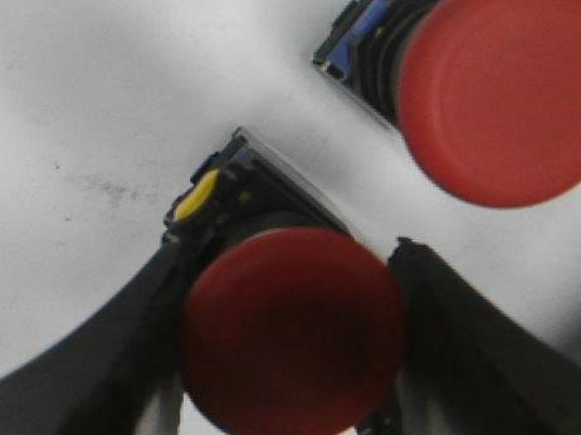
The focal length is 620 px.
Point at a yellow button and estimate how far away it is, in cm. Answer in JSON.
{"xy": [196, 198], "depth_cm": 13.6}
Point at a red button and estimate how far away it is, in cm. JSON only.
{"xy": [514, 93], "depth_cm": 9.5}
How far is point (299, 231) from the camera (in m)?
0.104
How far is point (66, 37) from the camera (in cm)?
15.4
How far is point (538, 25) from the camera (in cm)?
9.4
